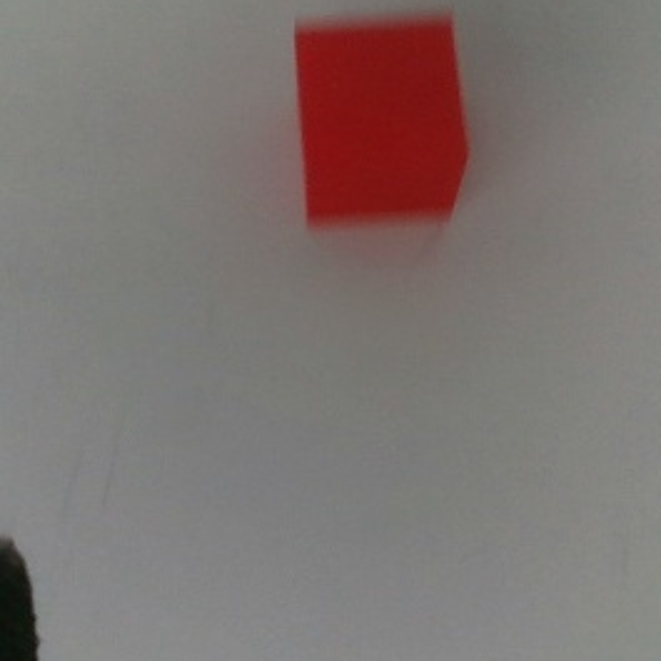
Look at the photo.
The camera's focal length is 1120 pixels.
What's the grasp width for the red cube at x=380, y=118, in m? 0.049
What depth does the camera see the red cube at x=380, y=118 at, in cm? 33.7
